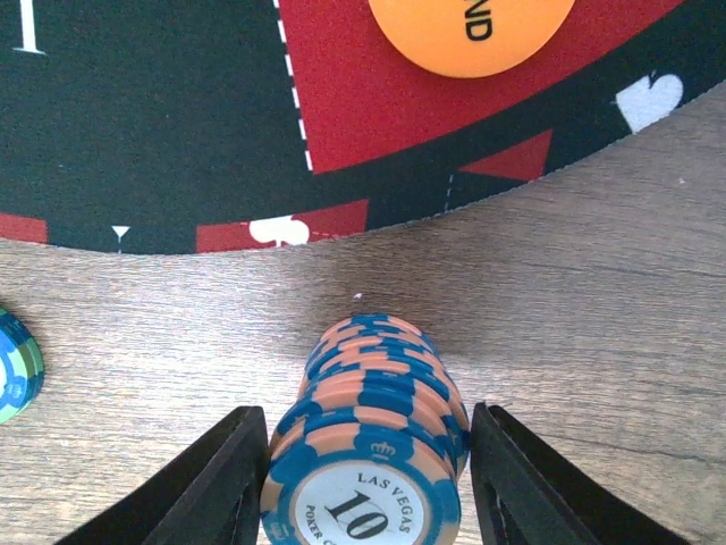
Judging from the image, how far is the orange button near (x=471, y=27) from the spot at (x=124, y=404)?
Approximately 142 millimetres
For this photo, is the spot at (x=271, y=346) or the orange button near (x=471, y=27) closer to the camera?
The orange button near (x=471, y=27)
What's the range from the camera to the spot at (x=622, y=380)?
Approximately 129 millimetres
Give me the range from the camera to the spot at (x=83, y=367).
Approximately 133 millimetres
